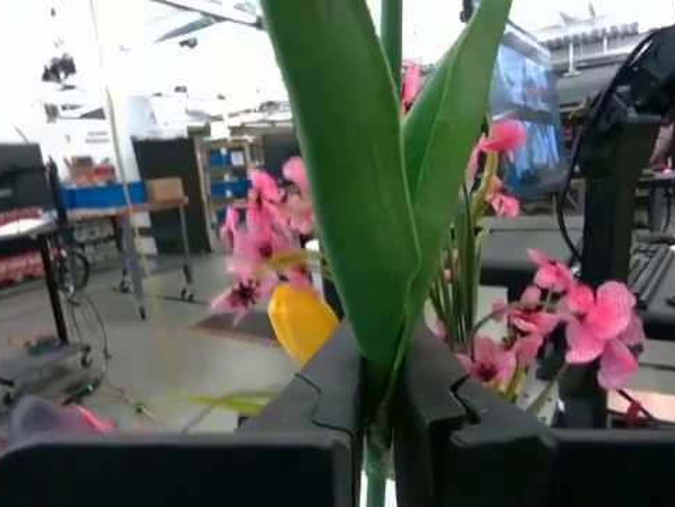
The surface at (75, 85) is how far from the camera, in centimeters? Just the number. 500.4
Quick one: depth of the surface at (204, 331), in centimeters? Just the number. 404.2
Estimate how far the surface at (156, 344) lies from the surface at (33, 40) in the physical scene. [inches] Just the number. 145.9
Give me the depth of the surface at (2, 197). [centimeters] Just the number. 289.4
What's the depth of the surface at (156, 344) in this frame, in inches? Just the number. 142.8
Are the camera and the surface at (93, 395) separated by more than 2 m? Yes
